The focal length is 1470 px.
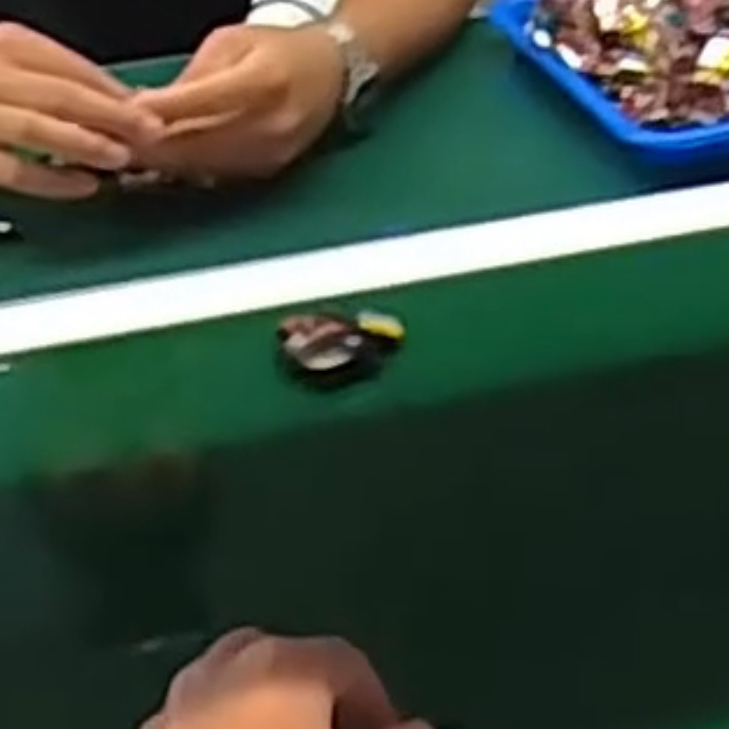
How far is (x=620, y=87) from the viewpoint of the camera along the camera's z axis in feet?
2.760

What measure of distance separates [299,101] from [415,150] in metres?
0.091

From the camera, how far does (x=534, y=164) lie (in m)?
0.823

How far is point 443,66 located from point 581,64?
10.1 cm

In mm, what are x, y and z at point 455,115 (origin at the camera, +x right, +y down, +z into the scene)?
(53, -146, 872)

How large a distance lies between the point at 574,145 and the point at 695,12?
10.4 centimetres

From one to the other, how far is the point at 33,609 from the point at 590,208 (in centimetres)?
52.7

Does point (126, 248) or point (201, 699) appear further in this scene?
point (126, 248)

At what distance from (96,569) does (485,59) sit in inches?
18.89

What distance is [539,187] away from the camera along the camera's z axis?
0.802 metres

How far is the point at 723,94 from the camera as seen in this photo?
31.12 inches

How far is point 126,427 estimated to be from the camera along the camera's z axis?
102.8cm

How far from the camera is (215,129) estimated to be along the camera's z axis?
75.2 cm

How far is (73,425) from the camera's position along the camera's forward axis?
102.8 centimetres

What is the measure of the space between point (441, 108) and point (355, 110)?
7.5cm

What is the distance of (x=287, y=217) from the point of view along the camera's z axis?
809 millimetres

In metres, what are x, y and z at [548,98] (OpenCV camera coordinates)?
(0.108, -0.155, 0.873)

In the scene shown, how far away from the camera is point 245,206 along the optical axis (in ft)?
2.675

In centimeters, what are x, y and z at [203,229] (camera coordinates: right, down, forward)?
(-8.7, -7.3, 80.3)
